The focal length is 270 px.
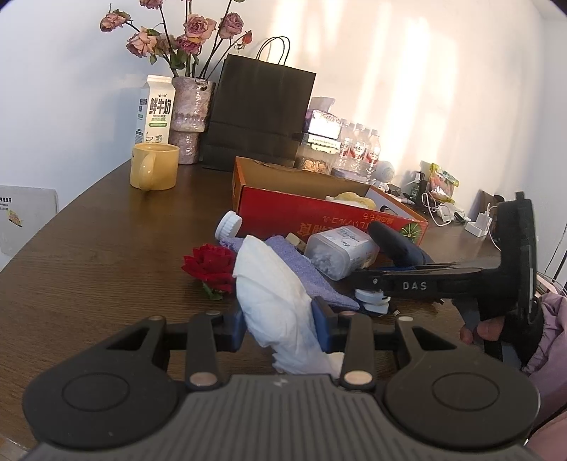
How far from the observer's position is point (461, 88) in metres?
0.84

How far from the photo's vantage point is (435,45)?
0.73m

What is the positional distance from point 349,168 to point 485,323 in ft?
2.46

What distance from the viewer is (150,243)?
29.3cm

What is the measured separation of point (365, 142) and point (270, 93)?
370 millimetres

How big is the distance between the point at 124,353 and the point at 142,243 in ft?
0.85

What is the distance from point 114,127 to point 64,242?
0.61 meters

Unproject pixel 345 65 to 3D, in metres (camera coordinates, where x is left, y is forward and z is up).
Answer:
(-0.212, 0.737, 0.574)

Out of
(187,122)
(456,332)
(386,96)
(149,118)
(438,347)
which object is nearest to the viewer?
(438,347)

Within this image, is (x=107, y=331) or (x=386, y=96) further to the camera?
(x=386, y=96)

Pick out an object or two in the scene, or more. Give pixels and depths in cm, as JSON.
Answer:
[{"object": "soft white tissue", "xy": [273, 298], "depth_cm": 12.2}, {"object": "table", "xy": [89, 248], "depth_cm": 24.7}]

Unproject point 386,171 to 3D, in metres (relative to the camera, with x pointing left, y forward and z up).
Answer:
(-0.372, 0.875, 0.235)

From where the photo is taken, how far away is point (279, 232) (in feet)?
1.21

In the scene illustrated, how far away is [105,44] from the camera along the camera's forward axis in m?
0.52

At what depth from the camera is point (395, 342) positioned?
0.09 m

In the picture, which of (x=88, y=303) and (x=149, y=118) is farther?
(x=149, y=118)

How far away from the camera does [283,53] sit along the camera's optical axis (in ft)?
2.14

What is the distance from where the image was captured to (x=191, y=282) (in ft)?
0.83
